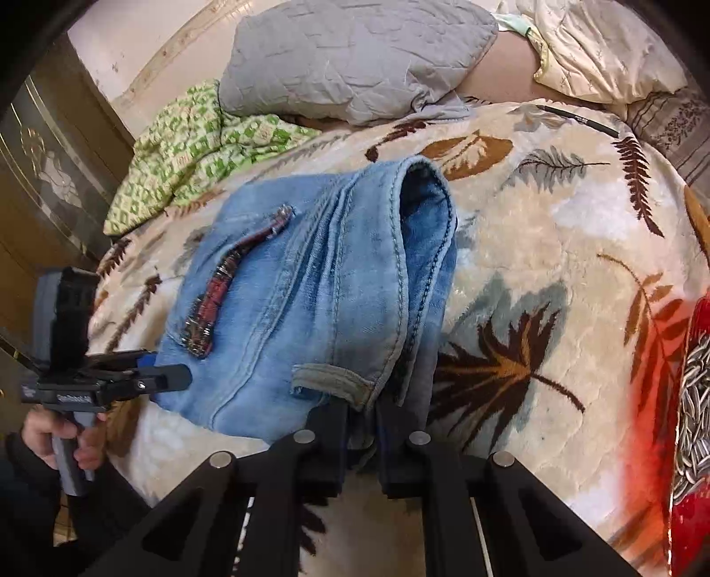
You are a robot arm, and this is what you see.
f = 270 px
Distance, the spot at (x=500, y=434) to the spot at (x=257, y=159)?
(A) 159 in
(B) 22 in
(C) 83 in
(D) 43 in
-> B
need distance the spot at (x=236, y=170) to the spot at (x=349, y=512)
(A) 6 in
(B) 23 in
(C) 12 in
-> B
Say which is nearer to the lens: the spot at (x=556, y=232) or the spot at (x=257, y=159).
(A) the spot at (x=556, y=232)
(B) the spot at (x=257, y=159)
-> A
Could you check if the spot at (x=521, y=180) is closer to the camera than 2.9 in?
(A) Yes
(B) No
-> B
Tell me if the spot at (x=500, y=434) is nearer to the camera than 10 in.
(A) Yes
(B) No
-> A
Estimate the distance between the camera and the spot at (x=236, y=170).
(A) 28 in
(B) 18 in
-> B
Depth estimate for the spot at (x=349, y=512), please.
(A) 5 in
(B) 8 in
(C) 3 in
(D) 15 in
-> A
